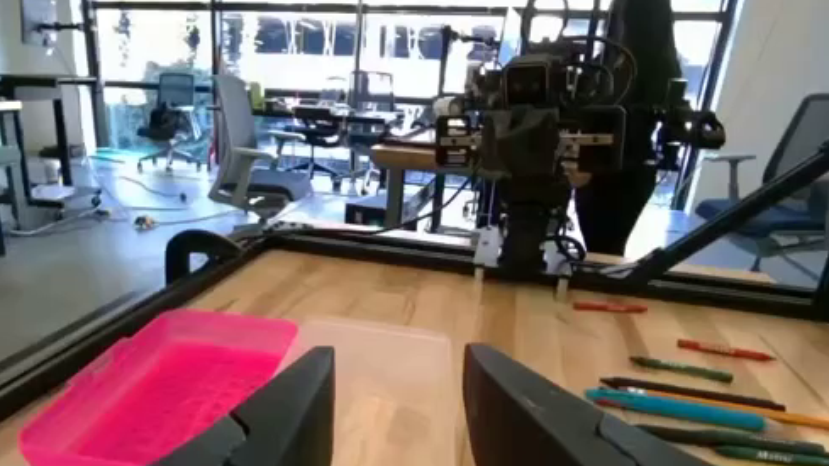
Relative to where the gripper currently aims, the black pen seen at (802, 446) lies 32.3cm to the right and 20.1cm down.
The black pen seen at (802, 446) lies at roughly 40.3cm from the camera.
